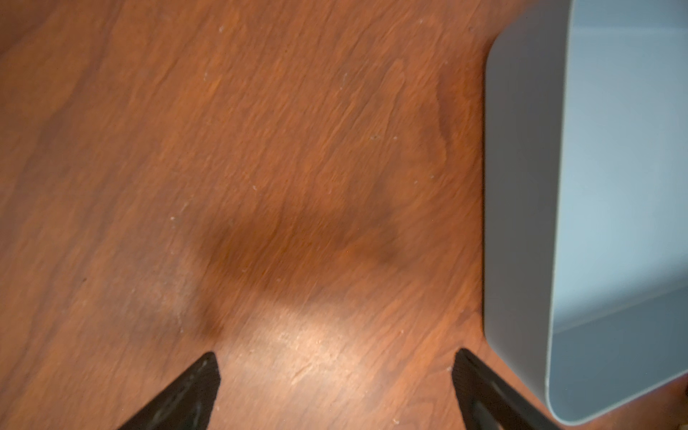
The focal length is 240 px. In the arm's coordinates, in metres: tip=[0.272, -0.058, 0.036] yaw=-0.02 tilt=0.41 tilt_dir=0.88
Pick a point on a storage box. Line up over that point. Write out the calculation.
Storage box: at (615, 186)
Where the gripper would land: (326, 318)
Gap right in the picture ≈ 0.185 m
Gap up in the picture ≈ 0.060 m
Picture right, in the arm's axes = (cos(yaw), sin(yaw)) = (cos(-0.02), sin(-0.02)) = (1.000, -0.020)
Picture up, in the arm's axes = (-sin(yaw), cos(yaw)) = (0.020, 1.000)
Move = gap right · picture right + gap up · picture up = 0.185 · (1.000, -0.020) + 0.060 · (0.020, 1.000) = (0.186, 0.056) m
New position = tip + move = (0.272, -0.058) + (0.186, 0.056) = (0.458, -0.002) m
Distance to move = √(0.186² + 0.056²) = 0.194 m
Lined up before the move (within 0.02 m)? 0.194 ≥ 0.02, so no
